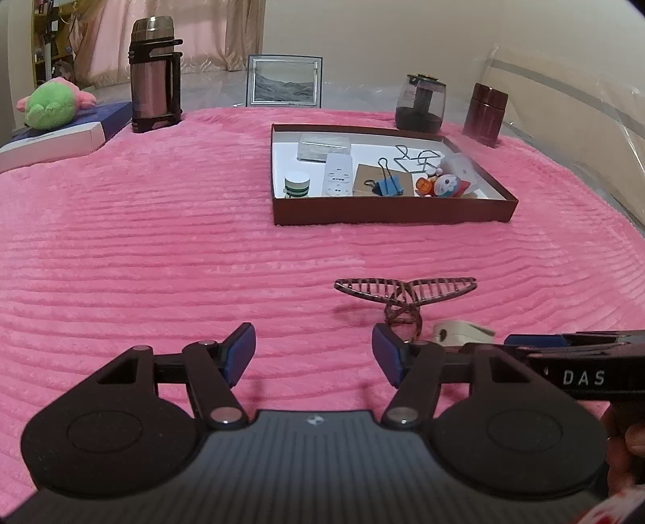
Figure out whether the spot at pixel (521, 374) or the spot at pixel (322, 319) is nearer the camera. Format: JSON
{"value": "spot at pixel (521, 374)"}
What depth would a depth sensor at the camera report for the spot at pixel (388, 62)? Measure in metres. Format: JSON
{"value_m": 1.237}
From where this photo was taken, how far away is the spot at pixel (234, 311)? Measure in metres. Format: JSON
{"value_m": 0.232}
